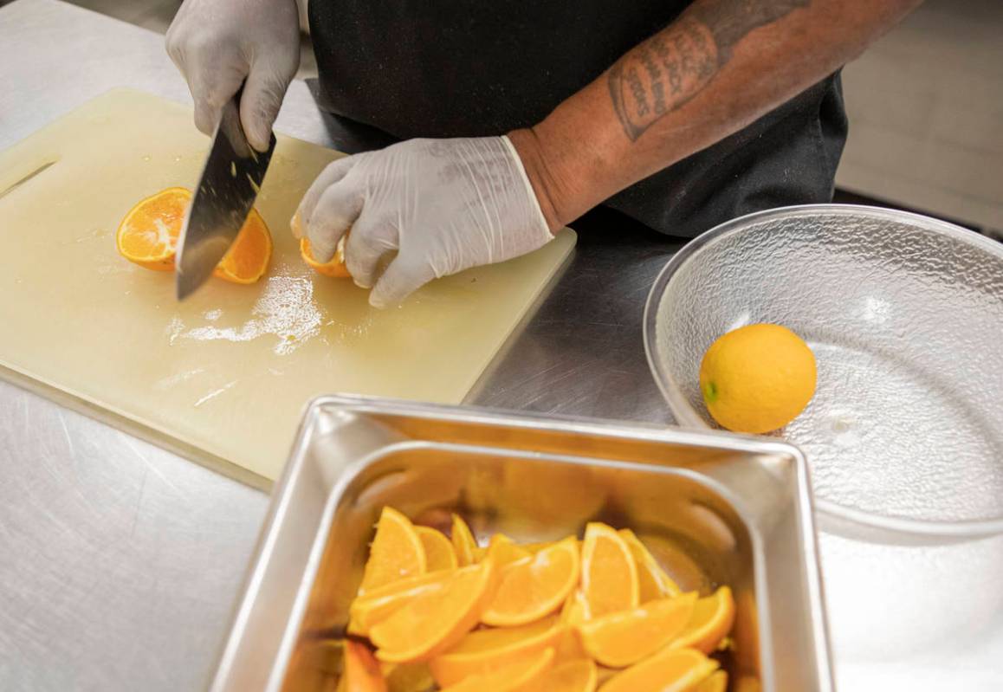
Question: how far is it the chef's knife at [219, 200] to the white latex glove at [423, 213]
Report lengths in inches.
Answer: 5.3in

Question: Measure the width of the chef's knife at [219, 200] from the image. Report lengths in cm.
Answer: 3.8cm

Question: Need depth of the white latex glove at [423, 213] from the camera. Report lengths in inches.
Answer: 30.0in

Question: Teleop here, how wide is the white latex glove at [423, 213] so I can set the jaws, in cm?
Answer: 9.4cm

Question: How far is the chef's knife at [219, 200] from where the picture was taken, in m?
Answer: 0.751m

